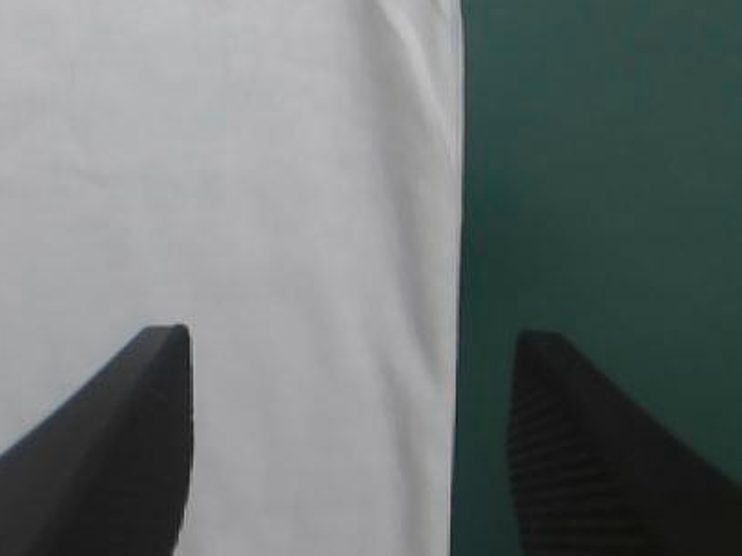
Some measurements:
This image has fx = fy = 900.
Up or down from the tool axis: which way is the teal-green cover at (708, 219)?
Down
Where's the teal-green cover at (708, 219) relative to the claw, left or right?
Right
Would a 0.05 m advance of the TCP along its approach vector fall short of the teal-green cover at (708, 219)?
Yes
